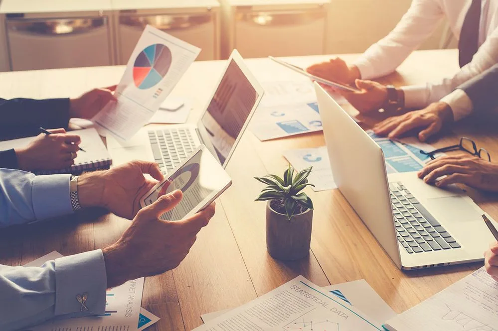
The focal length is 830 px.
the document with charts at 145,82 rearward offset from the printed document at 293,311: 0.57m
straight-line distance the tablet at 192,184 to the printed document at 293,311: 0.27m
measured depth of the tablet at 192,184: 1.32m
the laptop keyboard at 417,224-the eyeglasses at 462,147 closer to camera: The laptop keyboard
depth to the open laptop at 400,199: 1.45m
est. distance the laptop keyboard at 417,224 to the document with charts at 145,82: 0.69m
camera-to-surface at 12,279 distance: 1.20m
